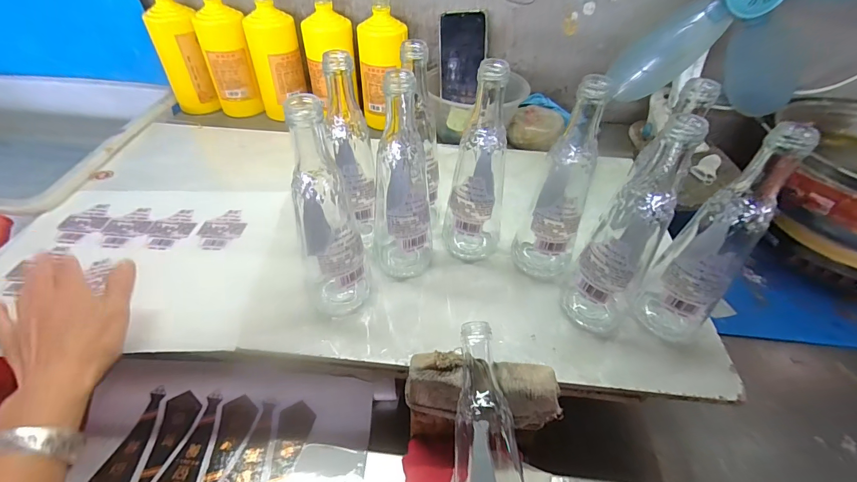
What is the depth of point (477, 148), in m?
0.384
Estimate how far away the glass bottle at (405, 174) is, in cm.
39.1
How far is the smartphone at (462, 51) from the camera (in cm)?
65.7
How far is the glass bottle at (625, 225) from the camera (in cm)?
34.9
